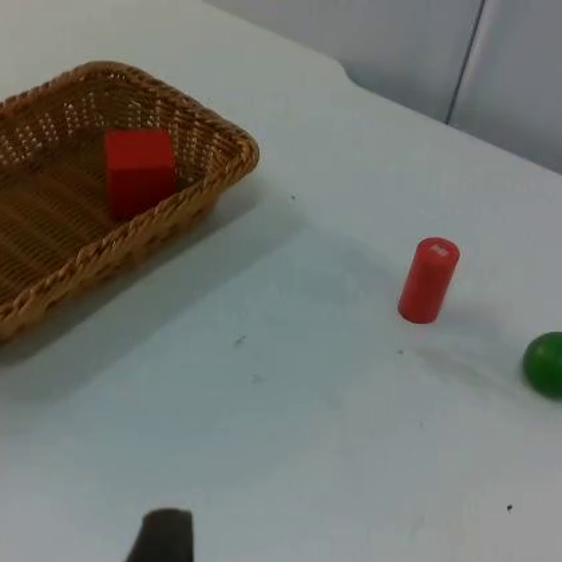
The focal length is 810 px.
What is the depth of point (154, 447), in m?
0.510
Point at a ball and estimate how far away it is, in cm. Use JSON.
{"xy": [558, 365], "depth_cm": 52.7}
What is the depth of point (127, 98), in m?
0.700
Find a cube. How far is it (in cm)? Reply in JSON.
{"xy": [142, 169], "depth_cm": 60.2}
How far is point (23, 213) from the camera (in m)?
0.642
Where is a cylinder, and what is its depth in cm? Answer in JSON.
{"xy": [428, 280], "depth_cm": 56.2}
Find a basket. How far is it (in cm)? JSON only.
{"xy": [115, 256], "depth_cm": 56.3}
